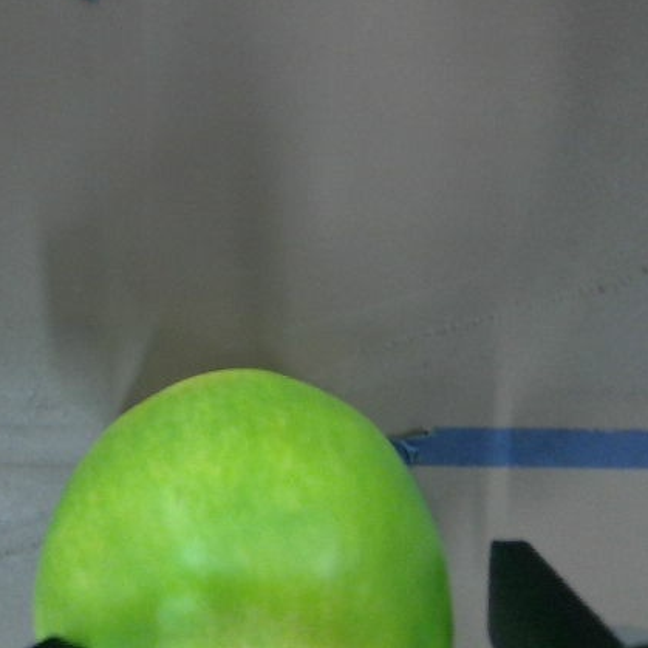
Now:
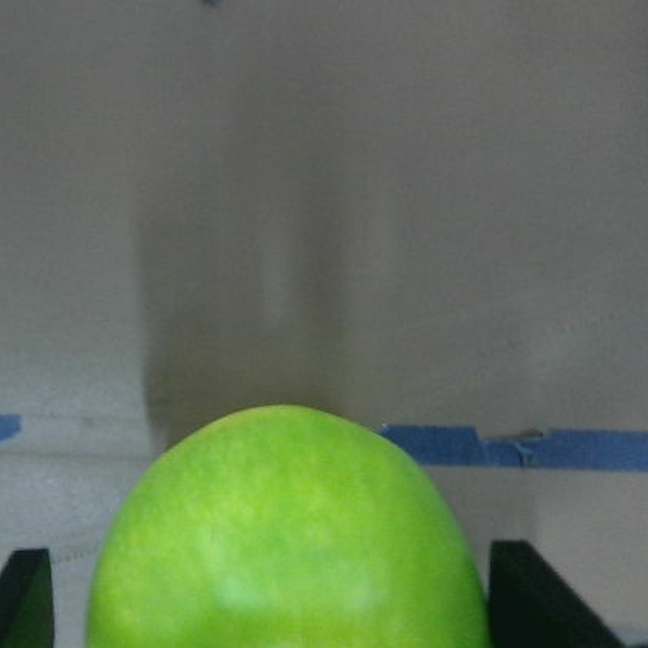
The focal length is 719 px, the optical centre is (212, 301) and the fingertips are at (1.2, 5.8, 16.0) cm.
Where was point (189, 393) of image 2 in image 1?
[82, 398]
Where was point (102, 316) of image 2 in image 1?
out of view
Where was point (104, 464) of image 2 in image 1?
out of view
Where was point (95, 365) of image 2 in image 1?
out of view
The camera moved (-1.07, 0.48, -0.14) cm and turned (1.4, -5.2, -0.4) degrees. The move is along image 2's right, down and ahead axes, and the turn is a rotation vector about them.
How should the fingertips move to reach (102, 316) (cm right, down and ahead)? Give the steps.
Match in image 1: out of view, so can't triangulate
Estimated depth ~ 17.2 cm
Right of the camera = (x - centre x) * depth / focal length = (102 - 212) * 17.2 / 719 = -2.6 cm
Down from the camera = (y - centre y) * depth / focal length = (316 - 301) * 17.2 / 719 = 0.4 cm
Offset = (right, down, depth) - fingertips = (-2.6, 0.4, 17.2) - (1.2, 5.8, 16.0) = (-3.8, -5.4, 1.2) cm
Between the fingers? no
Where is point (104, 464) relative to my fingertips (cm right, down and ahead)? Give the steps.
Match in image 1: out of view, so can't triangulate
Estimated depth ~ 18.0 cm
Right of the camera = (x - centre x) * depth / focal length = (104 - 212) * 18.0 / 719 = -2.7 cm
Down from the camera = (y - centre y) * depth / focal length = (464 - 301) * 18.0 / 719 = 4.1 cm
Offset = (right, down, depth) - fingertips = (-2.7, 4.1, 18.0) - (1.2, 5.8, 16.0) = (-3.9, -1.7, 2.0) cm
Between the fingers? no
